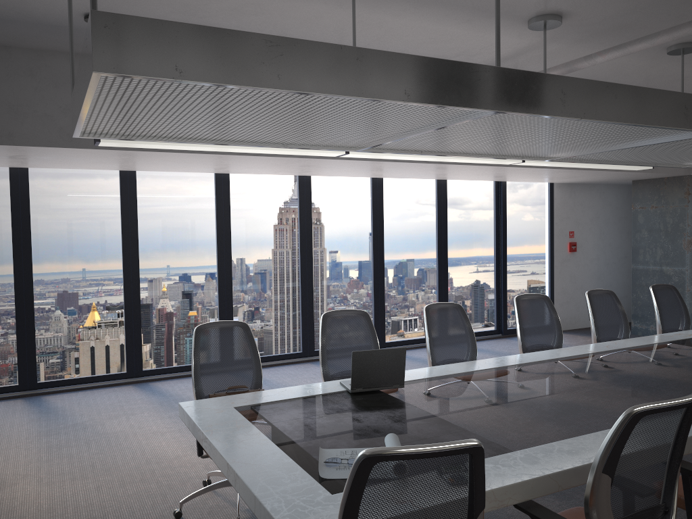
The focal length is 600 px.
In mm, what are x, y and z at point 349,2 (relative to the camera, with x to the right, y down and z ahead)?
(25, -1761, 4103)

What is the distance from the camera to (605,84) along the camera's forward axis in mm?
2912

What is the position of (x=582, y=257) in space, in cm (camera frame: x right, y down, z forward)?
(418, -3, 1059)

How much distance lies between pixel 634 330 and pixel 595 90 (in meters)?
8.13

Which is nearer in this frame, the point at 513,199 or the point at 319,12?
the point at 319,12

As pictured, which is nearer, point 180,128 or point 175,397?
point 180,128

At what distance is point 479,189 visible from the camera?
31.5 feet

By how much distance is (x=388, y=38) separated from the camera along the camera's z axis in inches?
193

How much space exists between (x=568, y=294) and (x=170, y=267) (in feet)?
22.3

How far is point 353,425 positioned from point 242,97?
1799 mm

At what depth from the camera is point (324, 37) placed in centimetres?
484

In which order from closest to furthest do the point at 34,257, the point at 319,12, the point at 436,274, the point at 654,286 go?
the point at 319,12 < the point at 654,286 < the point at 34,257 < the point at 436,274

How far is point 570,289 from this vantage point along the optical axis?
1047 cm

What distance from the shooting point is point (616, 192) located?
10922mm

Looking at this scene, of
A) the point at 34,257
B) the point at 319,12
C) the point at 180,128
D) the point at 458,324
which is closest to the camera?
the point at 180,128

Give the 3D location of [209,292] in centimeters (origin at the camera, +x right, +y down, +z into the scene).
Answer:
(-175, 43, 770)

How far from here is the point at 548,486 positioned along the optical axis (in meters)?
2.51

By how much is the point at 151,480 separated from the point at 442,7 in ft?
13.1

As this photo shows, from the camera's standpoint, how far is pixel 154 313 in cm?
739

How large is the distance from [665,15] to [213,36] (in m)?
3.89

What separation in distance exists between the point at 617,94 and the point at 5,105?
4.59 meters

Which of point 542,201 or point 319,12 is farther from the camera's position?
point 542,201

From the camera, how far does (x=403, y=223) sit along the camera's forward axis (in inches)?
354
